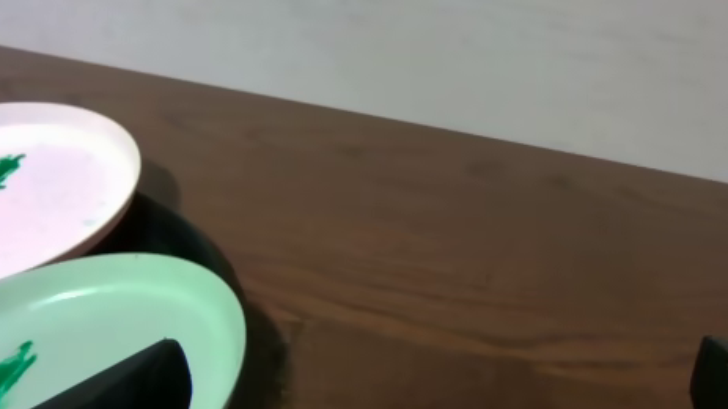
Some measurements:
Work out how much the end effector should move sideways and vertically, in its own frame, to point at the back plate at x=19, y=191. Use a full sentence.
Move the gripper 28.7 centimetres to the left and 7.1 centimetres down.
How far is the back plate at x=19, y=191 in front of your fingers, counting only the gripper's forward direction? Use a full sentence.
The back plate at x=19, y=191 lies ahead of the gripper tips, along the gripper axis, by 24.6 centimetres.
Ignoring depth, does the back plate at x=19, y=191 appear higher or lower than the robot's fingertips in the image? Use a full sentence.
In the image, the back plate at x=19, y=191 appears higher than the robot's fingertips.
